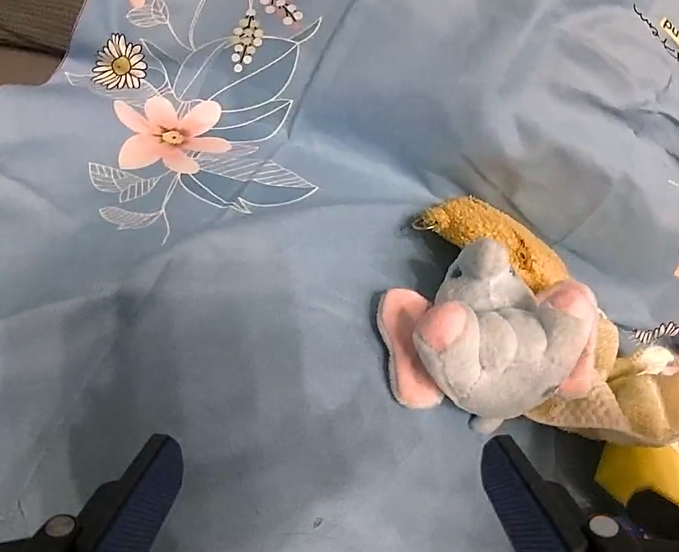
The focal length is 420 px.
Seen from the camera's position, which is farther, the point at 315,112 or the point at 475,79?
the point at 315,112

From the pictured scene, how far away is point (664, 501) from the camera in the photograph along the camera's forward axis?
122 millimetres

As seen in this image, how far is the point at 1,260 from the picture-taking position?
17.6cm

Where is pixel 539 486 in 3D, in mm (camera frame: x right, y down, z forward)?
(46, 47, 79)

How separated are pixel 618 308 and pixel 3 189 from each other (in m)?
0.52

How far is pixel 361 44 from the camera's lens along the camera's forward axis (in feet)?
0.97

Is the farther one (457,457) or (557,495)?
(457,457)

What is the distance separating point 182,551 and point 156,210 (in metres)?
0.20

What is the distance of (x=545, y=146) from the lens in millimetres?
295

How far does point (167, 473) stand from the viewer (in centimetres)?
9.3

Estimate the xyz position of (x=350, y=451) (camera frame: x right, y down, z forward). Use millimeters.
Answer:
(5, 84, 188)

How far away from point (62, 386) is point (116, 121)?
234 millimetres

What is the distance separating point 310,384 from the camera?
0.20 meters

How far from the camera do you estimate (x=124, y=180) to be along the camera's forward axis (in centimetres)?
26.9

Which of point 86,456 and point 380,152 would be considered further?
point 380,152

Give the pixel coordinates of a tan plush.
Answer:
(485, 230)

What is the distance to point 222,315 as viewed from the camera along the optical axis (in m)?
0.21

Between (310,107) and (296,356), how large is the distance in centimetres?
22.3
